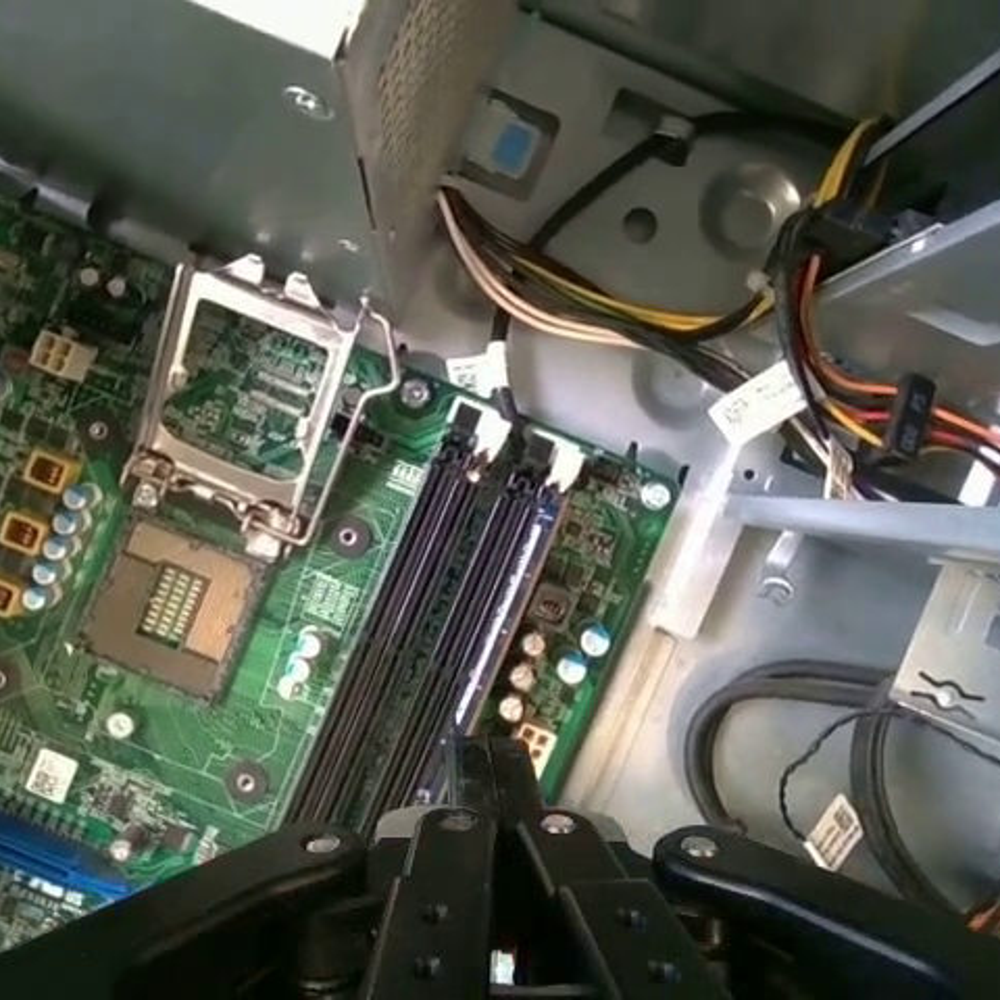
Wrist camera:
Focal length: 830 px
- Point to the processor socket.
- (x=171, y=605)
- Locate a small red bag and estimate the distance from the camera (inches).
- I can't spot any small red bag.
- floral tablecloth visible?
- No.
